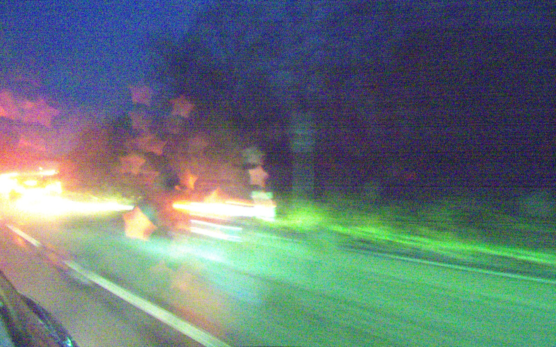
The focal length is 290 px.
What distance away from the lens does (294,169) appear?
1440 cm

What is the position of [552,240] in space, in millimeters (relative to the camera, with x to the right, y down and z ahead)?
(6364, 1499, 6583)

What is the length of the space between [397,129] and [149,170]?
1860 cm

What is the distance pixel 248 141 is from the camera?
15.5 metres

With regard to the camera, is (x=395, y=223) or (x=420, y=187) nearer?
(x=395, y=223)

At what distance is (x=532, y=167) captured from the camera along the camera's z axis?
8.94 m

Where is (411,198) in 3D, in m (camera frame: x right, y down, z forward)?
(4.57, 0.85, 9.58)

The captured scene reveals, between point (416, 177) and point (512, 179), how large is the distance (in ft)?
8.89

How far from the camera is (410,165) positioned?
1128 centimetres

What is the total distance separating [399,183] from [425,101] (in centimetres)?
342

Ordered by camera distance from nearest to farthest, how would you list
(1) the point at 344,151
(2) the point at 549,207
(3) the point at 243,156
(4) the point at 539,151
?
(2) the point at 549,207 → (4) the point at 539,151 → (1) the point at 344,151 → (3) the point at 243,156

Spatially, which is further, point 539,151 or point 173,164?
point 173,164

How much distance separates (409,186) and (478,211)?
2.46 metres

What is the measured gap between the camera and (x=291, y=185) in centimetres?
1379

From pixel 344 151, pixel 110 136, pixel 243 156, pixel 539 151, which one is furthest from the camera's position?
pixel 110 136

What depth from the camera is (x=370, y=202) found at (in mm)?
10294

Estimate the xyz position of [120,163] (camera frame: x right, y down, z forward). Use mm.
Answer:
(-14062, -828, 26483)

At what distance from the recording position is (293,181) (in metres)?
13.5

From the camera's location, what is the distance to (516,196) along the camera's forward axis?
7.90 meters

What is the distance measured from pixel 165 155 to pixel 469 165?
21.3 metres

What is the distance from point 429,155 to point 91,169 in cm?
3435

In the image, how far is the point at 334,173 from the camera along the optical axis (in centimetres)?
1285

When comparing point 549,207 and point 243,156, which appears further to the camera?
point 243,156
